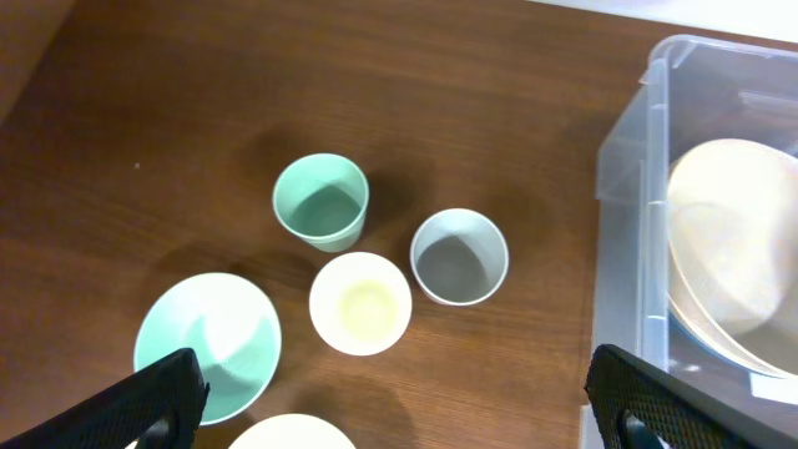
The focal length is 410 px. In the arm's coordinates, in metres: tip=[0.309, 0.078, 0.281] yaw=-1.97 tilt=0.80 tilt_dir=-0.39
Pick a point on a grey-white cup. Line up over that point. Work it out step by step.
Grey-white cup: pixel (458, 247)
Spot straight below the gripper: (397, 371)
Error right in the image ≈ 0.058 m
Error up in the image ≈ 0.115 m
Image right, in the arm's axes = (cos(yaw), sin(yaw)) = (cos(-1.97), sin(-1.97)) = (-0.389, -0.921)
Image up, in the arm's axes = (-sin(yaw), cos(yaw)) = (0.921, -0.389)
Move = error right * image right + error up * image up = 0.058 * (-0.389, -0.921) + 0.115 * (0.921, -0.389) = (0.083, -0.098) m
Target = tip + move = (0.309, 0.078) + (0.083, -0.098) = (0.392, -0.020) m
Length of the move = sqrt(0.083^2 + (-0.098)^2) = 0.128 m
Lined up before the move (within 0.02 m)? 0.128 >= 0.02, so no
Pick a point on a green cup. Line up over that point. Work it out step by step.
Green cup: pixel (319, 200)
Spot straight below the gripper: (397, 371)
Error right in the image ≈ -0.080 m
Error up in the image ≈ 0.161 m
Image right, in the arm's axes = (cos(yaw), sin(yaw)) = (cos(-1.97), sin(-1.97)) = (-0.389, -0.921)
Image up, in the arm's axes = (-sin(yaw), cos(yaw)) = (0.921, -0.389)
Move = error right * image right + error up * image up = -0.080 * (-0.389, -0.921) + 0.161 * (0.921, -0.389) = (0.179, 0.011) m
Target = tip + move = (0.309, 0.078) + (0.179, 0.011) = (0.488, 0.089) m
Length of the move = sqrt(0.179^2 + 0.011^2) = 0.179 m
Lined up before the move (within 0.02 m)? 0.179 >= 0.02, so no
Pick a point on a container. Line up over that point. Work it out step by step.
Container: pixel (718, 89)
Spot straight below the gripper: (397, 371)
Error right in the image ≈ 0.274 m
Error up in the image ≈ 0.231 m
Image right, in the arm's axes = (cos(yaw), sin(yaw)) = (cos(-1.97), sin(-1.97)) = (-0.389, -0.921)
Image up, in the arm's axes = (-sin(yaw), cos(yaw)) = (0.921, -0.389)
Move = error right * image right + error up * image up = 0.274 * (-0.389, -0.921) + 0.231 * (0.921, -0.389) = (0.106, -0.342) m
Target = tip + move = (0.309, 0.078) + (0.106, -0.342) = (0.415, -0.264) m
Length of the move = sqrt(0.106^2 + (-0.342)^2) = 0.358 m
Lined up before the move (within 0.02 m)? 0.358 >= 0.02, so no
